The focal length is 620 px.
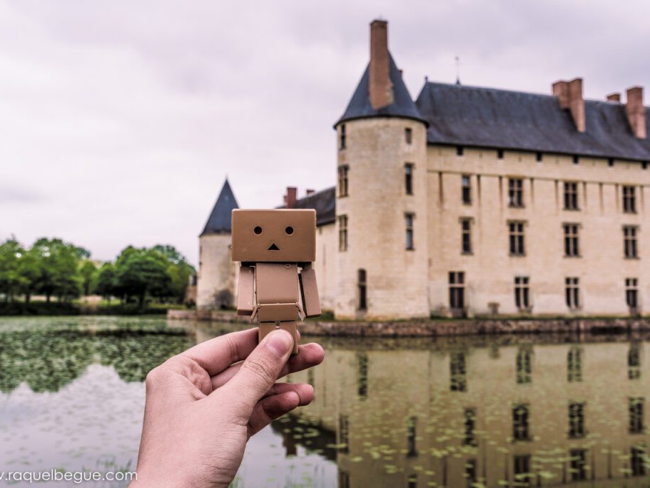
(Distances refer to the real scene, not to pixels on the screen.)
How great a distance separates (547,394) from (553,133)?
1086 inches

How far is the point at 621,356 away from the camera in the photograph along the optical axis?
17.1 meters

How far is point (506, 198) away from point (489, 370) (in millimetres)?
21016

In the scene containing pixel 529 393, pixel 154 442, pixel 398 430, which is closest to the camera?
pixel 154 442

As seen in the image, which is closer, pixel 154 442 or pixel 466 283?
pixel 154 442

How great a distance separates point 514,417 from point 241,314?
7.84 m

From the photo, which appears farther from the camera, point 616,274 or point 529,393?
point 616,274

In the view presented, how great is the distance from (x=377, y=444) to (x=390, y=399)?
2906mm

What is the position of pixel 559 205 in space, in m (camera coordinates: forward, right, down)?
(34.08, 12.88, -2.12)

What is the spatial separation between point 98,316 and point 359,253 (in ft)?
92.7

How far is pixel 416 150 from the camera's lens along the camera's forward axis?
3018 cm

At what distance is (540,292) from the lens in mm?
33363

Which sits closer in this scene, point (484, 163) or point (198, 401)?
point (198, 401)

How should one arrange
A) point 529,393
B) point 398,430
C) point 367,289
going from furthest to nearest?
point 367,289 → point 529,393 → point 398,430

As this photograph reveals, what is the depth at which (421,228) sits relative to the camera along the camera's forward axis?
30.0 m

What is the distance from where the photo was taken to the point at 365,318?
28.8m

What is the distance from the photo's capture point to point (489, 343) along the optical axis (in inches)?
857

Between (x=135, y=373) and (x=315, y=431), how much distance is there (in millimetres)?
6904

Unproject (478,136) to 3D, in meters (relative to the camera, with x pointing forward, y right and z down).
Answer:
(33.17, 8.22, -5.77)

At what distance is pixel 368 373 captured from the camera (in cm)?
1350

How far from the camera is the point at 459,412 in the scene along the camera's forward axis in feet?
30.0

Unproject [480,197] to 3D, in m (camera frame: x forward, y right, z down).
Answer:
(32.95, 8.28, -2.47)

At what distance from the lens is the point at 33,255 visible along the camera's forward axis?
208 feet
